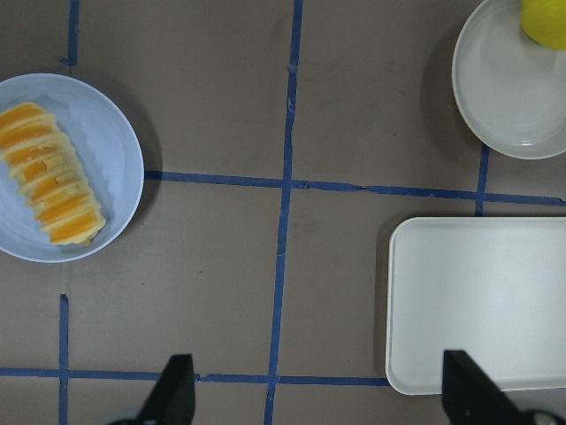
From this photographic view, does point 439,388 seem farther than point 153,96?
Yes

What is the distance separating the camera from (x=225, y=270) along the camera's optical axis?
0.487m

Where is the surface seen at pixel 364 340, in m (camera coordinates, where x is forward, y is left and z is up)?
(0.510, -0.095, -0.163)

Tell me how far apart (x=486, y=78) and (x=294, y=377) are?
1.414ft

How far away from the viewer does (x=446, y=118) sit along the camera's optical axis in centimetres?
49.1

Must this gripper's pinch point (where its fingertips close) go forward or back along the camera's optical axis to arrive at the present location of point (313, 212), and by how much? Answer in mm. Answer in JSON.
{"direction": "forward", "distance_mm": 329}

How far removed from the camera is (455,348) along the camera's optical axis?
51.9 cm

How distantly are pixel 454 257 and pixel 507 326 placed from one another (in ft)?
0.387

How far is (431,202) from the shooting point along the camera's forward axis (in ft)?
1.639

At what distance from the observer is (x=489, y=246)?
0.509 m

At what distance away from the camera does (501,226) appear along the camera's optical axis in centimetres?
50.7

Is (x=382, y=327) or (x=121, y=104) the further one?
(x=382, y=327)

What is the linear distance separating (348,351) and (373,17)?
0.401 m

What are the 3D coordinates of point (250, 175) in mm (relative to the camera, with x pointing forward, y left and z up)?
(479, 44, 40)

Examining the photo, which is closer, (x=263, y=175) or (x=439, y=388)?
(x=263, y=175)

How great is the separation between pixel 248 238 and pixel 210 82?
0.604ft

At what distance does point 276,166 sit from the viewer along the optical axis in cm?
48.0

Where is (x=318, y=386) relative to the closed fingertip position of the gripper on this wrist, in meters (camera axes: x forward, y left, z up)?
(0.351, -0.027, -0.161)

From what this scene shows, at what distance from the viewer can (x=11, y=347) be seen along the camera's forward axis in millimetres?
475

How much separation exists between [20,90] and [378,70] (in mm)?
395

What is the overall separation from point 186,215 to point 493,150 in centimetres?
37.9

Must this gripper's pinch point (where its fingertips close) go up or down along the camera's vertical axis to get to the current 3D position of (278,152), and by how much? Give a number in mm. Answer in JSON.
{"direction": "up", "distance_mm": 127}

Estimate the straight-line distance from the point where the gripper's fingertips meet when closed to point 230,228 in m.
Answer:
0.335

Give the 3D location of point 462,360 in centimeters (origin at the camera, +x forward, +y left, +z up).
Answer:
(13.5, -5.8, -5.0)

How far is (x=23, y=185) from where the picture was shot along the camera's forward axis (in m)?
0.415
